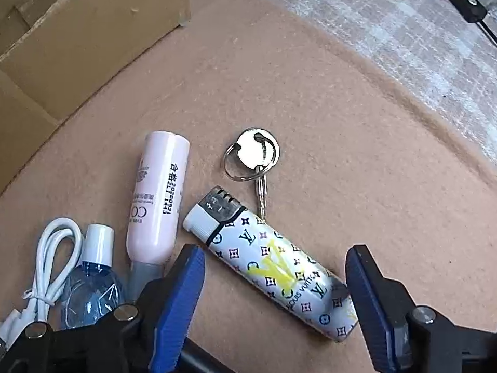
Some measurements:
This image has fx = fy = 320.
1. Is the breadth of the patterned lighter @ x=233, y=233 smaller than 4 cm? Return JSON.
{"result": true}
